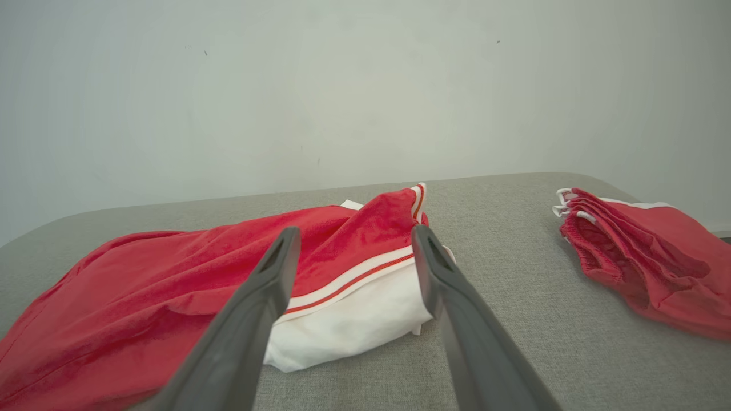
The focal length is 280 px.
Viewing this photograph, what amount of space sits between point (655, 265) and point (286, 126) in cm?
62.4

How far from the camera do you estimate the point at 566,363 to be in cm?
18.2

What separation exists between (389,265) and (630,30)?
0.690 m

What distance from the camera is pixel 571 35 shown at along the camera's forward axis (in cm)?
50.7

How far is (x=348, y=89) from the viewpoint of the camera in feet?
1.881

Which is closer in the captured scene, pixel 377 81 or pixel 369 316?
pixel 369 316

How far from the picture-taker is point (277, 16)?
20.36 inches

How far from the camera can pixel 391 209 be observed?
0.241m

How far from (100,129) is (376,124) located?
2.138 ft

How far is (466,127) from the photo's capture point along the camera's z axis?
0.597 m

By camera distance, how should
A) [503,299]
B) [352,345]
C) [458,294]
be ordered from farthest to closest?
[503,299] → [352,345] → [458,294]

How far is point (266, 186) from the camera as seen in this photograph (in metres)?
0.683

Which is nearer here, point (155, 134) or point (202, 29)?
point (202, 29)

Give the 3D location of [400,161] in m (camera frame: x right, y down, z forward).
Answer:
(0.080, -0.150, 0.640)

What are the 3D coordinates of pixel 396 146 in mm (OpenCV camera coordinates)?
(68, -181, 624)

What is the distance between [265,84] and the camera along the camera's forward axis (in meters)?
0.575

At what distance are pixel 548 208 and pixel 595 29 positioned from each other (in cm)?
43.2
